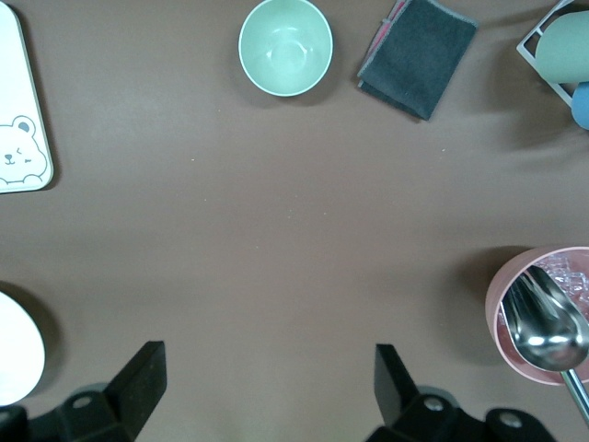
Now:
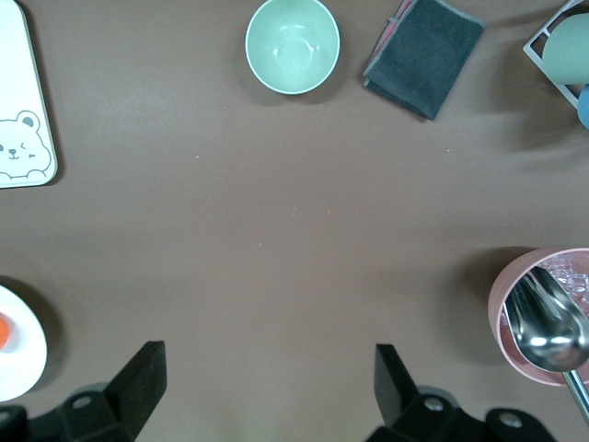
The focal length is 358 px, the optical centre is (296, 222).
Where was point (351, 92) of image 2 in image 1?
[345, 93]
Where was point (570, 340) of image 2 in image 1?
[567, 339]
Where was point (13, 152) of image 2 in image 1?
[9, 157]
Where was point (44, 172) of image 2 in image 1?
[40, 177]
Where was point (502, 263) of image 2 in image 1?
[499, 263]
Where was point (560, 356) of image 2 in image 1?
[558, 356]
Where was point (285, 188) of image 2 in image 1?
[281, 190]
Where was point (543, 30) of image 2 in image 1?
[536, 30]
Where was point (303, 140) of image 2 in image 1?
[298, 142]
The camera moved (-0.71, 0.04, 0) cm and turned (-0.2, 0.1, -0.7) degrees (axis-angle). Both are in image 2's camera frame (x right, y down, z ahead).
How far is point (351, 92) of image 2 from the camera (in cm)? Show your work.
In image 1: (345, 93)
Lens distortion: small
Corrected for the turn = (345, 93) rotated by (0.2, -0.1, 0.7) degrees = (346, 92)
Parallax in x = 346 - 351 = -5 px, too small to triangulate
Depth by eye ≈ 50.3 cm
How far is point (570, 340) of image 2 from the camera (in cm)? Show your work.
In image 1: (567, 339)
Lens distortion: small
Corrected for the turn = (567, 339) rotated by (0.2, -0.1, 0.7) degrees = (564, 341)
Parallax in x = 564 - 570 = -6 px, too small to triangulate
Depth by eye ≈ 47.5 cm
